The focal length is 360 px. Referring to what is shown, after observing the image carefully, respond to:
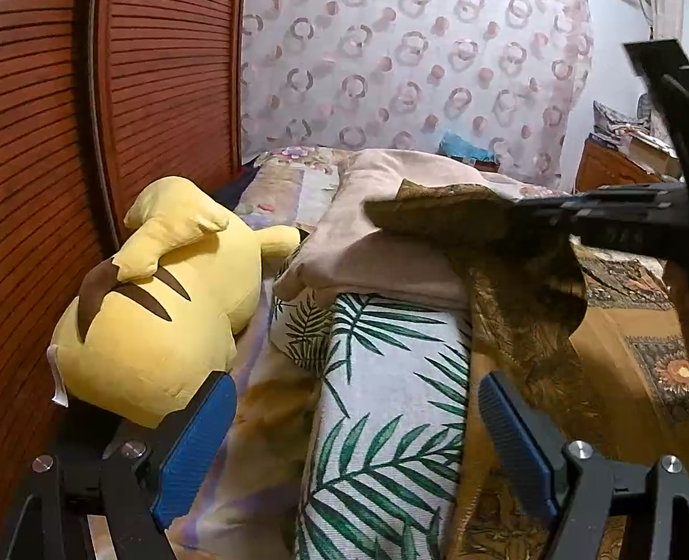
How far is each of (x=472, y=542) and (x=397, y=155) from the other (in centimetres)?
39.7

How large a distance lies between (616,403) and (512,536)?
122mm

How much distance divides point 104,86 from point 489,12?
1992 millimetres

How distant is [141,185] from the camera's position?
24.99 inches

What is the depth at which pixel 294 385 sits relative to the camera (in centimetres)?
46.8

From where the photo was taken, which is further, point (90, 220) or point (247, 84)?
point (247, 84)

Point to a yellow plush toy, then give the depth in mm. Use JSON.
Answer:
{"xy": [158, 313], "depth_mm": 359}

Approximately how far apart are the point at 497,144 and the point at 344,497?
7.236 ft

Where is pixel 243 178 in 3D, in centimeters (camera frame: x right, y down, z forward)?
(-33.1, -33.4, 110.8)

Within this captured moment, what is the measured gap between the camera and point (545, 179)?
1.99 meters

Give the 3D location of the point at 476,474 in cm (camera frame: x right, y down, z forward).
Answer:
(6.1, 9.0, 14.0)

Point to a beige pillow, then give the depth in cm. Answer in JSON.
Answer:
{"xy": [383, 255], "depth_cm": 26.2}

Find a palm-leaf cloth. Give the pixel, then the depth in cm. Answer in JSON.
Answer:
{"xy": [389, 445], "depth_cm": 15.9}

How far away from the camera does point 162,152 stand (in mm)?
698

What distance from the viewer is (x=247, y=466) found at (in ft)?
1.22

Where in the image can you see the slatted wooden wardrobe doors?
[19, 157]

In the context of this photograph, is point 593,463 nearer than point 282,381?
Yes

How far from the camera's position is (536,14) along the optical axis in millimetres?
1422

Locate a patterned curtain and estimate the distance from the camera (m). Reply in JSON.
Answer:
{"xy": [412, 59], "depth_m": 1.695}

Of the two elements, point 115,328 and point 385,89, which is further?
point 385,89

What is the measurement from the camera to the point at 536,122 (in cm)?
180.3

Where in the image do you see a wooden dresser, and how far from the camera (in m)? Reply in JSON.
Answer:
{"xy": [625, 168], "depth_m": 1.470}

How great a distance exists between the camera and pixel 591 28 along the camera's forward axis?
1.39 m
